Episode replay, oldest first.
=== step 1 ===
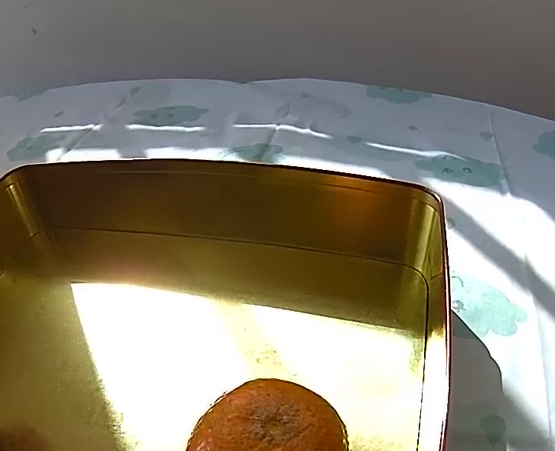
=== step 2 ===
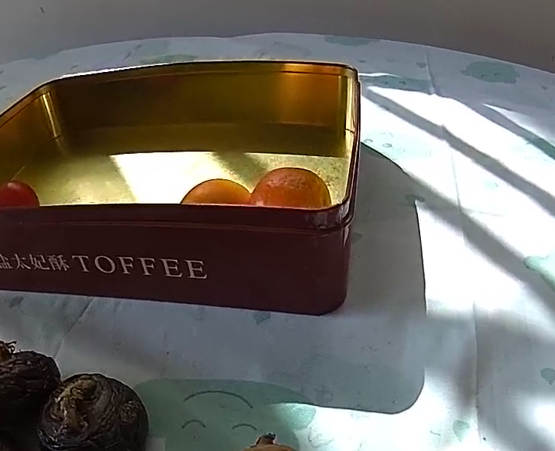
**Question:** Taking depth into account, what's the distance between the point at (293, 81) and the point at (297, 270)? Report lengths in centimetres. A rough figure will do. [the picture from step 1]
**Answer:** 26 centimetres

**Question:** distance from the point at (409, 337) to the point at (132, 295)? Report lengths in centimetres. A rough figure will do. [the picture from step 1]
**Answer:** 13 centimetres

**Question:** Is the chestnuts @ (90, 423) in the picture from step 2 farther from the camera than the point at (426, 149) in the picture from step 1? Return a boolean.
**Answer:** False

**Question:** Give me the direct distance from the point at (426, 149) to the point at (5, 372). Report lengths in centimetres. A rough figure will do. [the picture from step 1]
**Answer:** 31 centimetres

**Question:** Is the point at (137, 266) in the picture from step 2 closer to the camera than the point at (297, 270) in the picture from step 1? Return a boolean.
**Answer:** True

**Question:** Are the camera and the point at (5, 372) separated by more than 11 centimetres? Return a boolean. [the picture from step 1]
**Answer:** True

